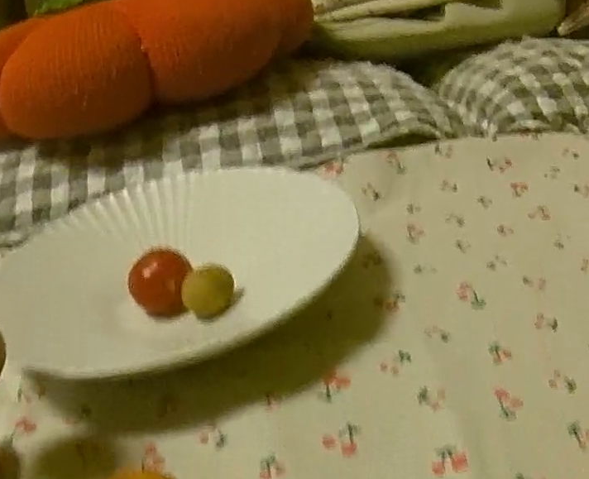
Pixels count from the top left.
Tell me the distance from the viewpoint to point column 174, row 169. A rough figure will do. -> About 18 in.
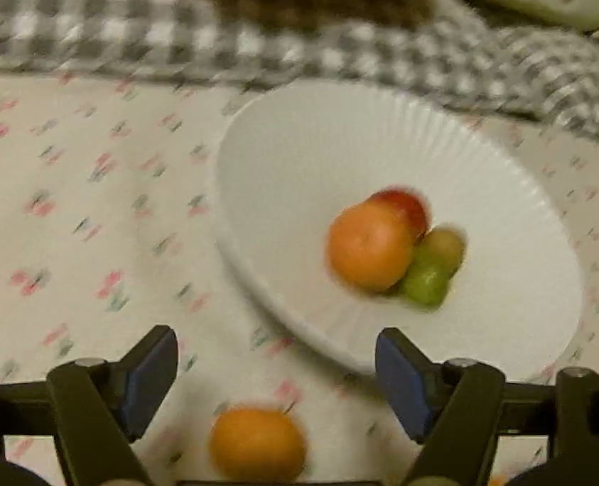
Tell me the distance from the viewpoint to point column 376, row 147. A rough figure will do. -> About 13 in.
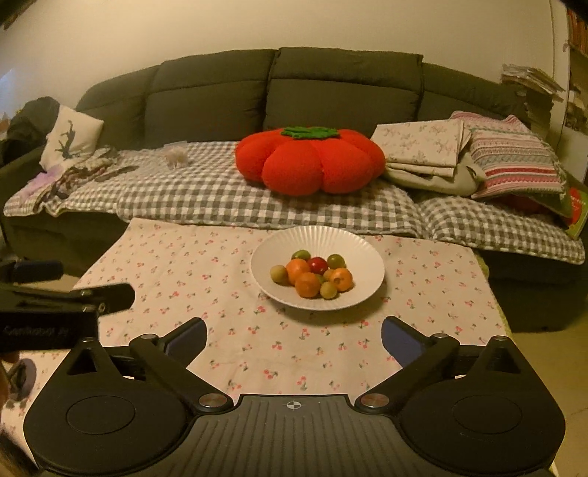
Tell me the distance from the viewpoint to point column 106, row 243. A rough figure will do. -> About 27 in.
